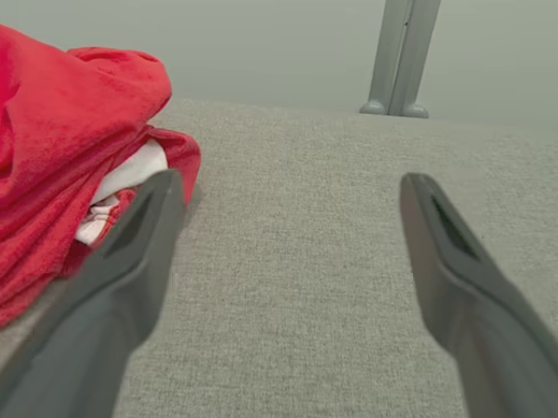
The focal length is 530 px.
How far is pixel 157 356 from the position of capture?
9.43 inches

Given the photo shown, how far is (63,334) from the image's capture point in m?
0.071

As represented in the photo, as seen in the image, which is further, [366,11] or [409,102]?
[409,102]

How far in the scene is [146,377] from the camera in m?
0.231

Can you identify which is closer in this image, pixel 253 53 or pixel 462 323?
pixel 462 323

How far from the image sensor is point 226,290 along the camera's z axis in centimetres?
27.1

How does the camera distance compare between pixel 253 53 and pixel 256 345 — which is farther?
pixel 253 53

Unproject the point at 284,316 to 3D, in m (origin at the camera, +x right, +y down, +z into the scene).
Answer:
(0.002, 0.052, 0.262)

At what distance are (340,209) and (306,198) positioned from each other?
0.075ft

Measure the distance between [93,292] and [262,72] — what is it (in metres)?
0.712

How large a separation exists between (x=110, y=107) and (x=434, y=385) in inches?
7.72

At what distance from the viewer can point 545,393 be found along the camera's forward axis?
0.208 feet

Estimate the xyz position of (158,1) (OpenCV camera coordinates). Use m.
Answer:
(-0.164, -0.284, 0.693)

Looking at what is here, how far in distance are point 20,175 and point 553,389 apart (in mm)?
225

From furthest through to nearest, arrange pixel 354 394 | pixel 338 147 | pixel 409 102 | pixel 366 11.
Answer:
pixel 409 102 > pixel 366 11 > pixel 338 147 > pixel 354 394

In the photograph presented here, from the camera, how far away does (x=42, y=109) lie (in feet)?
0.776

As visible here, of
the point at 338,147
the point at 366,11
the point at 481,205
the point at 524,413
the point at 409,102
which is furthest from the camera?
the point at 409,102

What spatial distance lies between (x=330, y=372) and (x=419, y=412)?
1.58 inches

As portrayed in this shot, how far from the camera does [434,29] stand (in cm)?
72.1

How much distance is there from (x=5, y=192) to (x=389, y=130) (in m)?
0.300

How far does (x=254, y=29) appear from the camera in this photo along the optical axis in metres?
0.719

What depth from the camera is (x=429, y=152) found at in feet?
1.332

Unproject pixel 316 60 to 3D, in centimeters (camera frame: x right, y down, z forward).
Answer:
(5.4, -21.6, 74.8)
